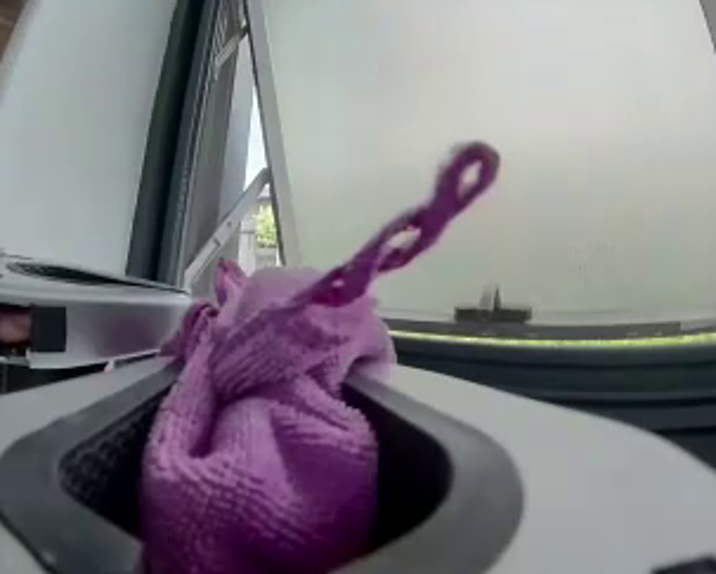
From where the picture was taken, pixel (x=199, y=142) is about 501 mm away.
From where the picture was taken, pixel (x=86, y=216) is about 409 mm away.
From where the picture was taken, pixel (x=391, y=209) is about 599 mm away.
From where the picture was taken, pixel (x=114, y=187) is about 442 mm away.
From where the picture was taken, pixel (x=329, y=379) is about 89 mm away.
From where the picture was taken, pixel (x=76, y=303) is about 104 mm away.
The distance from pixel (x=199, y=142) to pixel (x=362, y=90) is 299 mm.
